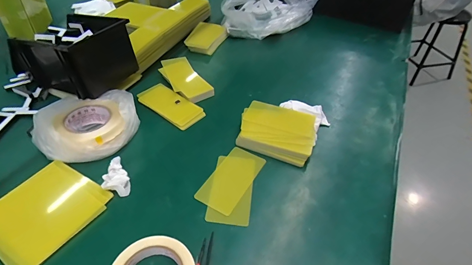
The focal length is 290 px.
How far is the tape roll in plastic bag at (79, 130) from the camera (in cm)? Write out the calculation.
Edge pixels: (31, 137), (140, 120)
Physical span ≈ 21.0 cm
Span in the image = √((140 - 31)² + (137 - 120)²) = 110 px
Distance = focal length · physical span / span in the image = 290 · 21.0 / 110 = 55.4 cm
